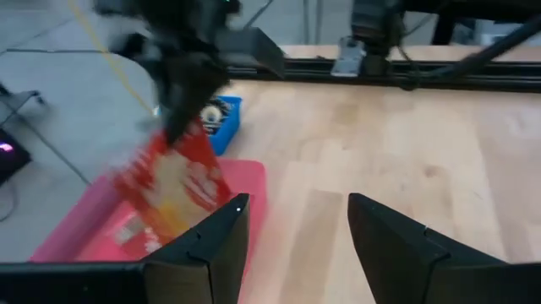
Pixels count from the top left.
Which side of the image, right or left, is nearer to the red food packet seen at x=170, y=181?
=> left
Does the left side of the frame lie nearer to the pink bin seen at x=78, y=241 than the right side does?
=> yes
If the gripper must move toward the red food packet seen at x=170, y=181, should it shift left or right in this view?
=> left
